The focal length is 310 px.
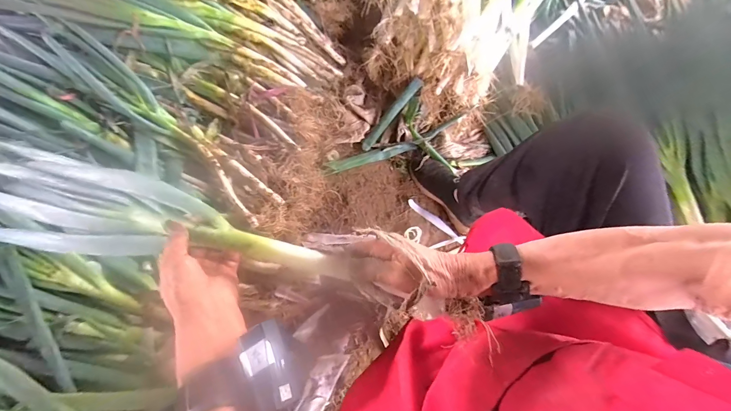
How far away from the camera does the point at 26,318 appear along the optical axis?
0.55m

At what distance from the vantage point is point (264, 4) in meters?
0.89

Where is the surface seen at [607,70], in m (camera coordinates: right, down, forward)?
(0.735, -0.412, 0.940)

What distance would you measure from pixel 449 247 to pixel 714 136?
67.4cm

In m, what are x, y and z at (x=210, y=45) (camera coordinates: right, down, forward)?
(-0.411, -0.423, 0.817)

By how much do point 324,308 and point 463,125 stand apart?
0.65 metres

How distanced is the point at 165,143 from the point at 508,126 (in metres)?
0.92

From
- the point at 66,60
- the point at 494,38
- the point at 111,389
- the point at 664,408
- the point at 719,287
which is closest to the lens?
the point at 664,408

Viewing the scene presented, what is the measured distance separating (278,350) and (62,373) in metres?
0.54

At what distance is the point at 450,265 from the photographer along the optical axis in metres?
0.33

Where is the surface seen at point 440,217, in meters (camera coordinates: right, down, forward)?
(0.207, 0.034, 0.848)

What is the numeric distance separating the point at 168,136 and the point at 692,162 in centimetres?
126.4

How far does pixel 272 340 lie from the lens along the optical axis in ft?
0.89

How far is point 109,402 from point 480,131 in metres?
1.05

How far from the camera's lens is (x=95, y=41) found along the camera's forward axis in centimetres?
76.8

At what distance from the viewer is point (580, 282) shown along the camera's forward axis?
0.983 feet

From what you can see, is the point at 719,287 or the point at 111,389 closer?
the point at 719,287

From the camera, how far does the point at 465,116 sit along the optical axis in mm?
914

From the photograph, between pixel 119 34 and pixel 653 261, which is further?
pixel 119 34

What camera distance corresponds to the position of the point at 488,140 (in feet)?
3.08

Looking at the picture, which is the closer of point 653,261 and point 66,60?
point 653,261

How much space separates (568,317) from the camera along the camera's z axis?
1.229 feet

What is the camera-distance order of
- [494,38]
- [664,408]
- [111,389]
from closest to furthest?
[664,408]
[111,389]
[494,38]
